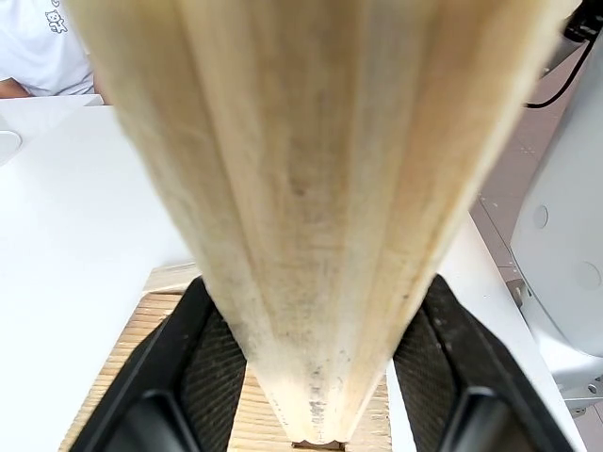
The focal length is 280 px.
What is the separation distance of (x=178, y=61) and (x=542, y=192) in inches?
12.45

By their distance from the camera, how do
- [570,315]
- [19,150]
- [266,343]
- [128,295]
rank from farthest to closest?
[19,150] → [128,295] → [570,315] → [266,343]

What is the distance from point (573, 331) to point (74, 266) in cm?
51.9

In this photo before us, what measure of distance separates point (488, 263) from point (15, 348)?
509mm

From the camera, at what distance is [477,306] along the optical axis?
29.7cm

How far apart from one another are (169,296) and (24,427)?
15.0 cm

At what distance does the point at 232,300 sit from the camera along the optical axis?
0.06 metres

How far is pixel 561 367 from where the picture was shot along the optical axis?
263mm

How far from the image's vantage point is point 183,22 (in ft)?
0.10

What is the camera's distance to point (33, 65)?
2.858ft

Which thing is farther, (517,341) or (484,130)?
(517,341)

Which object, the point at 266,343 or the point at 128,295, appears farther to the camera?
the point at 128,295

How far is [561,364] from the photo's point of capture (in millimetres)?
263

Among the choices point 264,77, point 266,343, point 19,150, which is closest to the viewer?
point 264,77

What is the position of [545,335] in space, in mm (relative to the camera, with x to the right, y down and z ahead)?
(224, 87, 274)

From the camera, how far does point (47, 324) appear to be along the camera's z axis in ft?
0.97

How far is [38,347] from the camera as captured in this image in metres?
0.28

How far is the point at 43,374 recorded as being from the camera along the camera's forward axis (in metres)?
0.26

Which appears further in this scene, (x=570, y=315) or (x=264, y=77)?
(x=570, y=315)

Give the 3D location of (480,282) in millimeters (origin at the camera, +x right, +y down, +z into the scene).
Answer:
(186, 42, 318)

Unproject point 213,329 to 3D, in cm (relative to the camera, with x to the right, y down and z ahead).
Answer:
(-2.2, 1.9, 6.3)

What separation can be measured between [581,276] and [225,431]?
278 millimetres

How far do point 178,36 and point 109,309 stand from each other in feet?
1.16
